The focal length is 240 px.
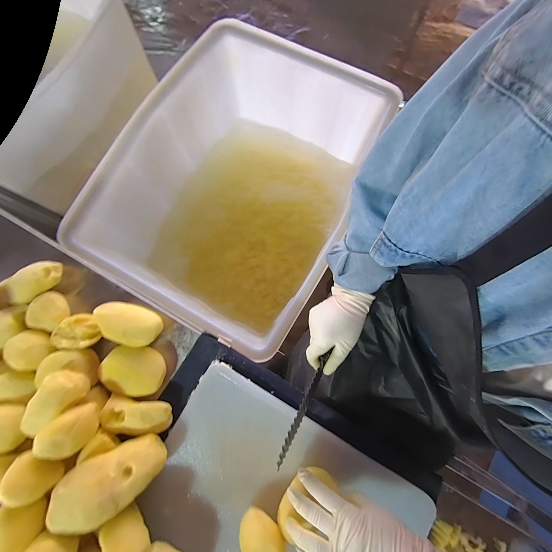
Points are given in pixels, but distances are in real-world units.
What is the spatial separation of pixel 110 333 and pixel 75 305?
0.438 feet

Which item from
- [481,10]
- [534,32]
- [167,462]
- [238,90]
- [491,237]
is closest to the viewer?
[534,32]

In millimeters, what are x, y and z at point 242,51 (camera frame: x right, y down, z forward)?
(-112, -739, 807)

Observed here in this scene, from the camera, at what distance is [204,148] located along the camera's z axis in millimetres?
995

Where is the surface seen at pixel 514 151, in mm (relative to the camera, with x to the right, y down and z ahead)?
(120, -63, 123)

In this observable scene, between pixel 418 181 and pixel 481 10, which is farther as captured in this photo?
pixel 481 10

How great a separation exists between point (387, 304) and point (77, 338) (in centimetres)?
50.9

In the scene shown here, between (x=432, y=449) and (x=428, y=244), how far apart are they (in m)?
0.380

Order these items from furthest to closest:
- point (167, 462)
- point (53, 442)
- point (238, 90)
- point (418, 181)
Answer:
point (238, 90), point (167, 462), point (53, 442), point (418, 181)

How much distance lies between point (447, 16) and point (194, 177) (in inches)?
79.13

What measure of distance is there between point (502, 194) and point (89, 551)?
0.550 metres

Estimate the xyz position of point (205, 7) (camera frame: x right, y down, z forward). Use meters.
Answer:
(-0.474, -1.800, 1.641)

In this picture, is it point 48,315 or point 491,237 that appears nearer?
point 491,237

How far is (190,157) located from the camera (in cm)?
95.9

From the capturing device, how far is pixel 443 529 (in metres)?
0.355

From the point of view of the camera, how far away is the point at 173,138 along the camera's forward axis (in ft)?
2.827

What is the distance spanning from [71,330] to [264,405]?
0.329 m

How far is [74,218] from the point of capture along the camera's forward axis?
2.102 feet

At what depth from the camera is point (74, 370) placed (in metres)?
0.364

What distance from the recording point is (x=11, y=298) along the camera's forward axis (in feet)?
1.367

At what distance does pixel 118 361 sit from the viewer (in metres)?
0.374

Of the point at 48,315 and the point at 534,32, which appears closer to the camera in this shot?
the point at 534,32

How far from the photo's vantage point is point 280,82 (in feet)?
2.791
